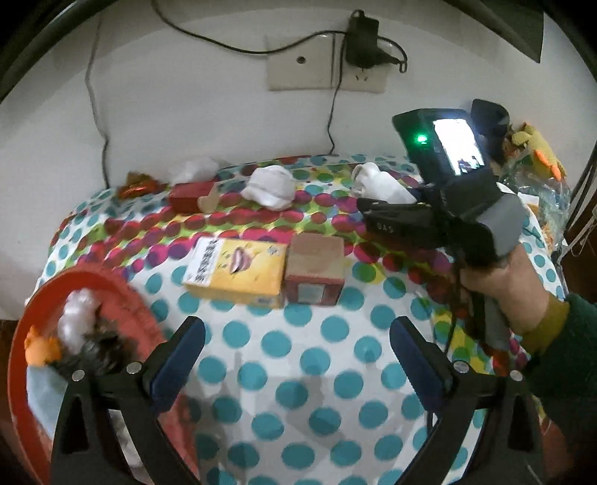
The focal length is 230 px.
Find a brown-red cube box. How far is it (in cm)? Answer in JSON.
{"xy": [315, 269], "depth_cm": 17.1}
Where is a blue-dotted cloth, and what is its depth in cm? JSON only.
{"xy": [299, 373], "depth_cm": 16.4}
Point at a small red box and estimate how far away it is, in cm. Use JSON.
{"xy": [187, 196], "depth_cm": 24.9}
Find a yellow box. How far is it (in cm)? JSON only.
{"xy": [235, 272], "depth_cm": 18.4}
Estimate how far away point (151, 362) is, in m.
0.07
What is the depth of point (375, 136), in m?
0.34
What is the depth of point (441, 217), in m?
0.14
